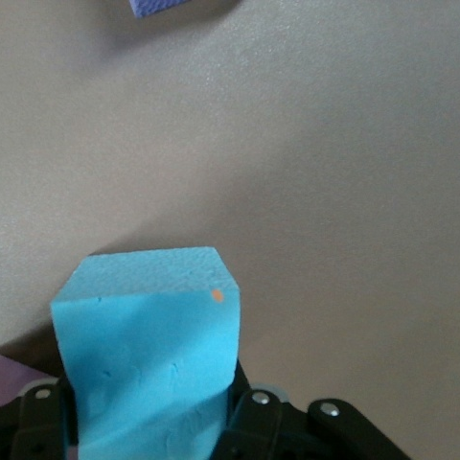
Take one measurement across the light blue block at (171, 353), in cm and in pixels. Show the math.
Real size ≈ 5.7 cm
Edge pixels: (60, 353), (237, 353)
Size in pixels = 237 - 60 = 177 px
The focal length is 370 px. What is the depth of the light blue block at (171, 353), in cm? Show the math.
Depth = focal length * real size / size in pixels = 370 * 5.7 / 177 = 11.9 cm
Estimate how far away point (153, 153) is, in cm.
16.5
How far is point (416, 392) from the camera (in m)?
0.200
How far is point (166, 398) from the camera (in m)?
0.122
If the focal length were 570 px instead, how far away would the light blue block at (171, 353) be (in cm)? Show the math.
Depth = focal length * real size / size in pixels = 570 * 5.7 / 177 = 18.4 cm
